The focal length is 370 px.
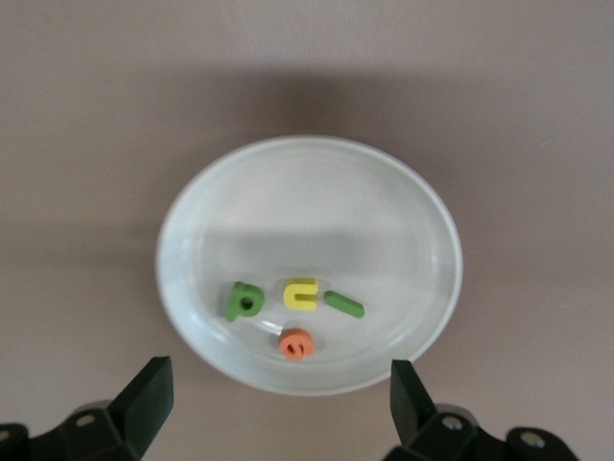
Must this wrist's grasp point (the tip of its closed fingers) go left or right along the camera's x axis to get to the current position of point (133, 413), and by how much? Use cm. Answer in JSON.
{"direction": "left", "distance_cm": 4.5}

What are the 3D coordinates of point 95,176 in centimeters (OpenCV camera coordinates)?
(-14.1, -3.7, 24.3)

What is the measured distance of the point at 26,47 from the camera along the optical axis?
21.0 cm

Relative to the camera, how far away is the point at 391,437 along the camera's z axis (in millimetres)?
347

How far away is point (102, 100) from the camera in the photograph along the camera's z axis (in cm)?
22.2

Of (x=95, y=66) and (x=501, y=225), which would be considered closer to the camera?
(x=95, y=66)

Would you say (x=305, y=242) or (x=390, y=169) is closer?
(x=390, y=169)

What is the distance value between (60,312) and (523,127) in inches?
14.08

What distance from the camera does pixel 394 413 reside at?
13.9cm

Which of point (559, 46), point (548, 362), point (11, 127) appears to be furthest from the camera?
point (548, 362)

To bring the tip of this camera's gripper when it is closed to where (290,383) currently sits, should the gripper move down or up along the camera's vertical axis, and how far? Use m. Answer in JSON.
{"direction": "down", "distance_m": 0.060}

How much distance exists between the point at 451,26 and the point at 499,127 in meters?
0.066

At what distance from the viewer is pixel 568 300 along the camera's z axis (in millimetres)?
279

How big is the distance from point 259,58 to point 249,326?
0.188 metres

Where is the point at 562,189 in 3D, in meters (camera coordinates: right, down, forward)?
(0.167, -0.028, 0.242)

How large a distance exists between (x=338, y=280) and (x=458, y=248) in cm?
8.6

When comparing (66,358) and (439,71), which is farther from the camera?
(66,358)

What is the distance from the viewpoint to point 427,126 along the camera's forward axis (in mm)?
226

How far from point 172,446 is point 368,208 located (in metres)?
0.304

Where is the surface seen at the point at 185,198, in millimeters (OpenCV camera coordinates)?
(-74, -20, 222)

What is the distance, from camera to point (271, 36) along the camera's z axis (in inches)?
8.13

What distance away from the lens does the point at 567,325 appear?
0.289 m

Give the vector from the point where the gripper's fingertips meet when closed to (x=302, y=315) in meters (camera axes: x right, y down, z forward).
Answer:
(0.006, 0.004, 0.120)

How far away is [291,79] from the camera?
21.6 cm

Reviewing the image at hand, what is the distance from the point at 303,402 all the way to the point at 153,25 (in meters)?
0.306

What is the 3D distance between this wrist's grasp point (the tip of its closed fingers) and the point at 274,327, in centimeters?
12.6

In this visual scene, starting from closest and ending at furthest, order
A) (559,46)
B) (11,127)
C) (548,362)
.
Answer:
(559,46) → (11,127) → (548,362)
